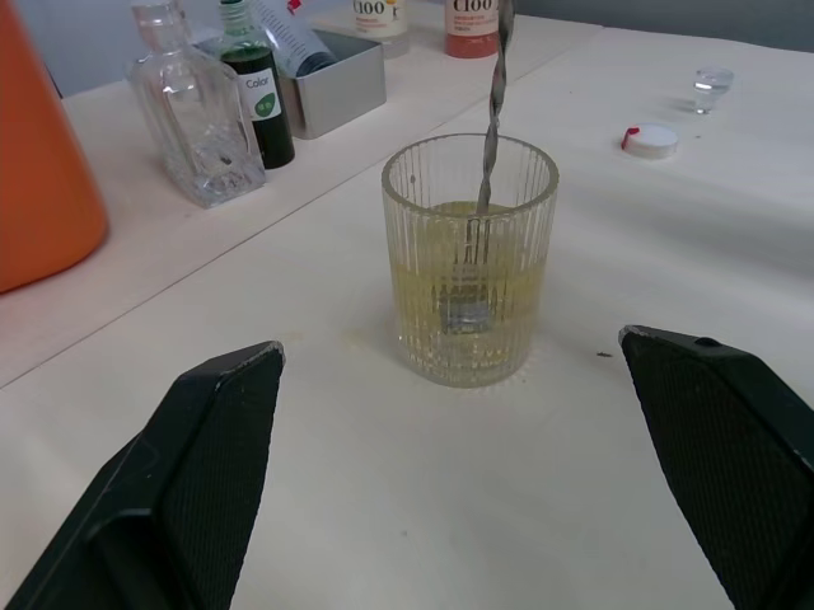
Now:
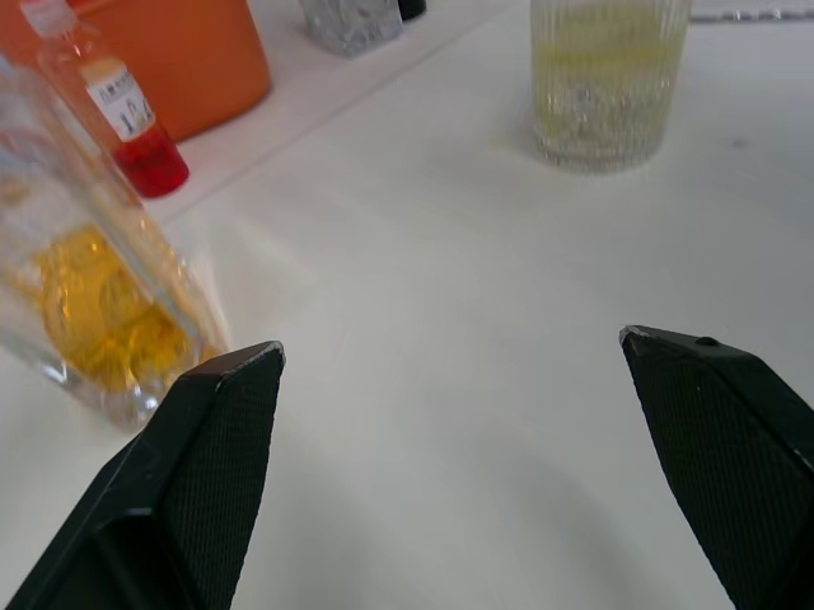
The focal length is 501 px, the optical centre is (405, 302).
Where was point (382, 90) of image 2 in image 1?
[237, 252]
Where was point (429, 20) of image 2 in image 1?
[297, 168]
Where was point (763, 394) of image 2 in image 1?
on the gripper
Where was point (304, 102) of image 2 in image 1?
[146, 258]
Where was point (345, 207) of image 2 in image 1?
hidden
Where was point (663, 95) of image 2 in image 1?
[530, 313]
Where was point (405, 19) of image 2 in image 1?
[269, 168]
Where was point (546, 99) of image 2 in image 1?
[408, 311]
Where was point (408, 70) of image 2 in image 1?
[269, 228]
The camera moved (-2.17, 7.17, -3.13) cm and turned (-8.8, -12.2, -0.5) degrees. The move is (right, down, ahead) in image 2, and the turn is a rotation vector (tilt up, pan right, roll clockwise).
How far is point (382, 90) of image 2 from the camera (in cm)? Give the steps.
In image 1: (237, 252)
Lens distortion: small
Corrected for the turn = (237, 252) rotated by (8.8, 12.2, 0.5) degrees = (347, 175)
Parallax in y = 175 - 90 = 85 px
Pixels from centre = 175 - 302 = -127 px
Depth = (focal length * move down - pixels from centre * move ahead) / parallax = (501 * 7.17 - (-127) * (-3.13)) / 85 = (3592.17 - 397.51) / 85 = 3194.66 / 85 = 37.6 cm
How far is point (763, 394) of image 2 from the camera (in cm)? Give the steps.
In image 1: it moves with the camera, so can't triangulate
Depth: about 6.7 cm
